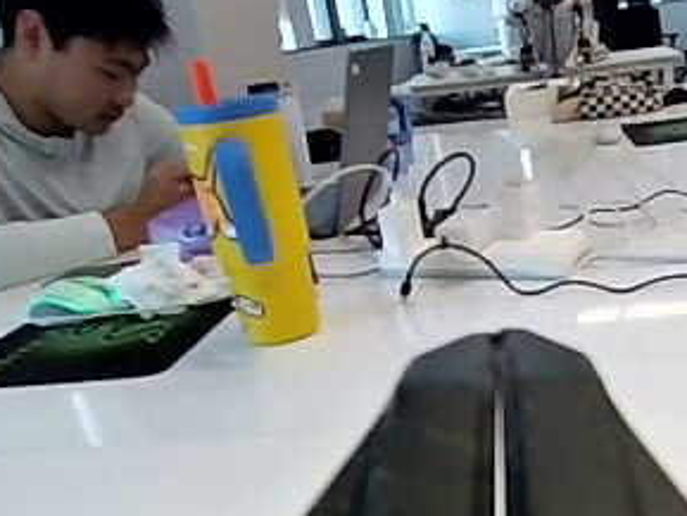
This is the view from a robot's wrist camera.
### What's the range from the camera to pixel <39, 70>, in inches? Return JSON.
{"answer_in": 47.8}

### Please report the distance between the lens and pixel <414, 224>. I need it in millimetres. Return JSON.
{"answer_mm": 815}

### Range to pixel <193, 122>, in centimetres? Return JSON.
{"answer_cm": 62.4}

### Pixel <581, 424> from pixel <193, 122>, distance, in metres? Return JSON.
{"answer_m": 0.585}

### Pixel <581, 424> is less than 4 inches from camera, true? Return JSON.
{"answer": true}

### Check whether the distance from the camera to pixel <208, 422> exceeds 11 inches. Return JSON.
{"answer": true}

